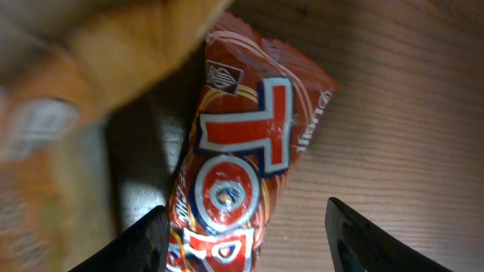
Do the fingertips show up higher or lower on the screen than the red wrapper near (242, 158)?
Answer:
lower
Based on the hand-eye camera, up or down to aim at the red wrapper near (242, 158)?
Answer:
up
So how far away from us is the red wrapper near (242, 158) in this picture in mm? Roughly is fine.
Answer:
88
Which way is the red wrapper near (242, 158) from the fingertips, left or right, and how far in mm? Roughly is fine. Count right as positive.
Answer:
1
